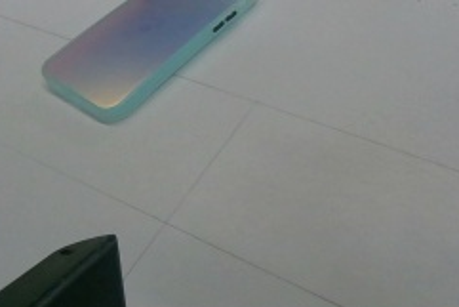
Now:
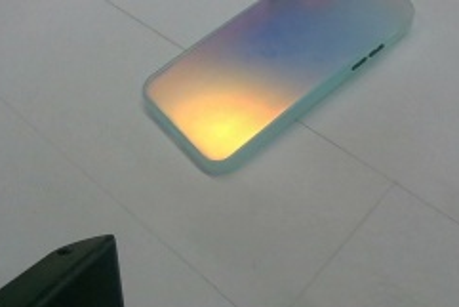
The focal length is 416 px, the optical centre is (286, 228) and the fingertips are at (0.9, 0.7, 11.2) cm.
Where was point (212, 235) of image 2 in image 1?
[113, 164]
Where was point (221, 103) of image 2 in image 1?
[109, 70]
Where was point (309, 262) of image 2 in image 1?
[194, 167]
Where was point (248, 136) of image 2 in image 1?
[134, 85]
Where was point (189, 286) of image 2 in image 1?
[98, 204]
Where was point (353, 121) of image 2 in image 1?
[219, 67]
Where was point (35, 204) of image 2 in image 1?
out of view
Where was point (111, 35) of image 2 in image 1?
[8, 39]
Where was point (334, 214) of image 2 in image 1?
[211, 131]
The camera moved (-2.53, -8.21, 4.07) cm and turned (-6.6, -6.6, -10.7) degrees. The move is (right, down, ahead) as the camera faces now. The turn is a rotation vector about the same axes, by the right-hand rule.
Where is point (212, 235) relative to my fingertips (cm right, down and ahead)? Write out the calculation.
Match in image 1: (113, 164)
Lens distortion: small
Without the rotation = (113, 164) rotated by (6.6, 6.6, 10.7) degrees = (182, 91)
Disparity in y = 91 - 235 = -144 px
Pixels from centre = 91 - 228 = -137 px
Depth = (focal length * move down - pixels from centre * move ahead) / disparity = (416 * (-8.21) - (-137) * 4.07) / (-144) = (-3415.36 - (-557.59)) / (-144) = -2857.77 / (-144) = 19.8 cm
Right of the camera = (x - centre x) * depth / focal length = (212 - 286) * 19.8 / 416 = -3.5 cm
Down from the camera = (y - centre y) * depth / focal length = (235 - 228) * 19.8 / 416 = 0.3 cm
Offset = (right, down, depth) - fingertips = (-3.5, 0.3, 19.8) - (0.9, 0.7, 11.2) = (-4.4, -0.4, 8.6) cm
Between the fingers? no
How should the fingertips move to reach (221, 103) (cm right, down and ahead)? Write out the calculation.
Match in image 1: (109, 70)
Lens distortion: small
Without the rotation = (109, 70) rotated by (6.6, 6.6, 10.7) degrees = (192, -7)
Disparity in y = -7 - 103 = -110 px
Pixels from centre = -7 - 228 = -235 px
Depth = (focal length * move down - pixels from centre * move ahead) / disparity = (416 * (-8.21) - (-235) * 4.07) / (-110) = (-3415.36 - (-956.45)) / (-110) = -2458.91 / (-110) = 22.4 cm
Right of the camera = (x - centre x) * depth / focal length = (221 - 286) * 22.4 / 416 = -3.5 cm
Down from the camera = (y - centre y) * depth / focal length = (103 - 228) * 22.4 / 416 = -6.7 cm
Offset = (right, down, depth) - fingertips = (-3.5, -6.7, 22.4) - (0.9, 0.7, 11.2) = (-4.4, -7.4, 11.2) cm
Between the fingers? no
